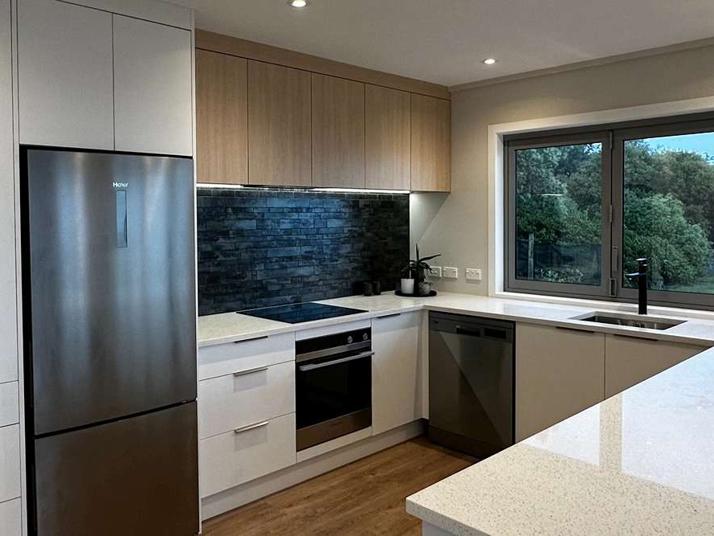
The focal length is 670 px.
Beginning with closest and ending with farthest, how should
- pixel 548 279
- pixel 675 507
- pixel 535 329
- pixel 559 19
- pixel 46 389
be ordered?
pixel 675 507, pixel 46 389, pixel 559 19, pixel 535 329, pixel 548 279

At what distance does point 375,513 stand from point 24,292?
1821 millimetres

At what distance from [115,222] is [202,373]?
0.79 meters

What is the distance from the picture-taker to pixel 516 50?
11.5ft

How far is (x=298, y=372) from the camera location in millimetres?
3271

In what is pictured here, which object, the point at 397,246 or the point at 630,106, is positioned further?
the point at 397,246

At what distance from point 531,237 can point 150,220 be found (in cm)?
265

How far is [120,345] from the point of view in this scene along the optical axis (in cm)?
243

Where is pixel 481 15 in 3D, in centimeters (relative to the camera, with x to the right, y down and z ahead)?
(53, -108, 291)

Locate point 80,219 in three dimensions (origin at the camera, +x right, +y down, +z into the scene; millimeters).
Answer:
(-974, -170, 2293)

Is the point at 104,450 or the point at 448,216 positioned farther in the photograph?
the point at 448,216

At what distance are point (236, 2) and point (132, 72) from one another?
52 cm

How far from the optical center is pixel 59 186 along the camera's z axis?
2244mm

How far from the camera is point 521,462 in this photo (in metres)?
1.42

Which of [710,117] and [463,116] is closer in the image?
[710,117]

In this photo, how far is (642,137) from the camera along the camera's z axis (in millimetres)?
3828

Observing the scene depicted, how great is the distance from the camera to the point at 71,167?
89.4 inches

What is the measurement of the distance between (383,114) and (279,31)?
106 cm

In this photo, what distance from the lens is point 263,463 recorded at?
10.3 feet

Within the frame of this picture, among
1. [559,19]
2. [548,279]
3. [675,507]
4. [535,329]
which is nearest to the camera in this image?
[675,507]

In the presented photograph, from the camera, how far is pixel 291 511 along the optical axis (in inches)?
122

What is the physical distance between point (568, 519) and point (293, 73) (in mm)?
2846

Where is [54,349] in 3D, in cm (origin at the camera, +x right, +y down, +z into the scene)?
(-105, 28, 226)
